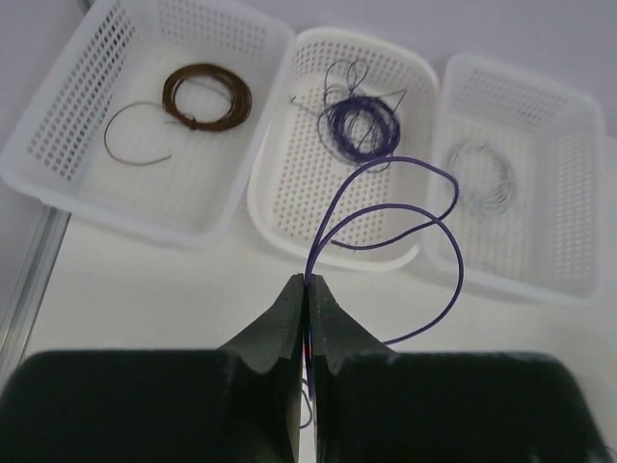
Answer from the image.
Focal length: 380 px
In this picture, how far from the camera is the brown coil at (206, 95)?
593 mm or so.
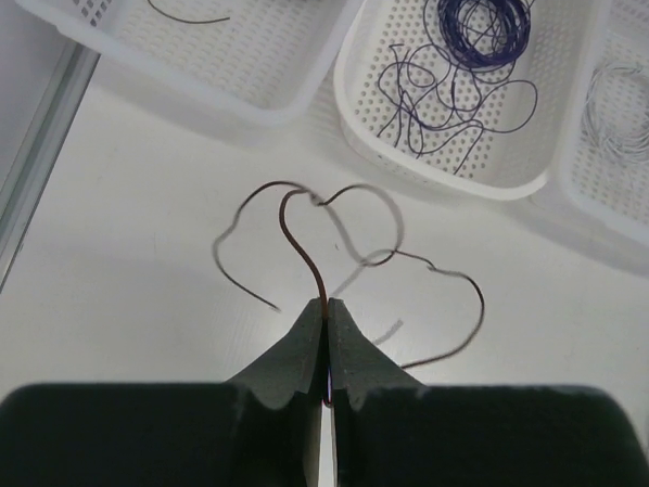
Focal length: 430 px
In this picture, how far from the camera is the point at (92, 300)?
403 mm or so.
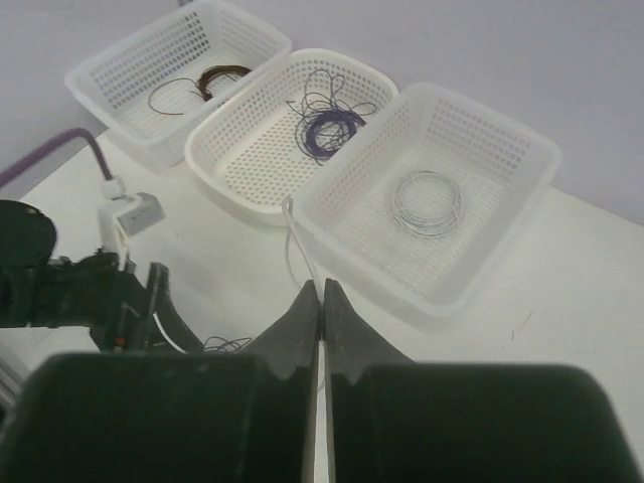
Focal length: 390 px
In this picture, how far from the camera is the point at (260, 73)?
697 mm or so.
